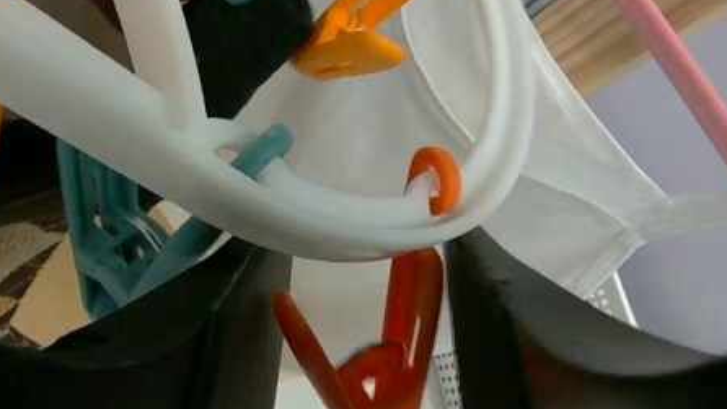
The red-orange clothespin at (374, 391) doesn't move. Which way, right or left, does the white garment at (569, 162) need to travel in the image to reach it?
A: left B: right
A

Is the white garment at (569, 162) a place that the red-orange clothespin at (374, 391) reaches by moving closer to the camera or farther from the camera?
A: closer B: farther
B

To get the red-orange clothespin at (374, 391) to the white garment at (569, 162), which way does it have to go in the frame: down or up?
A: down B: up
B

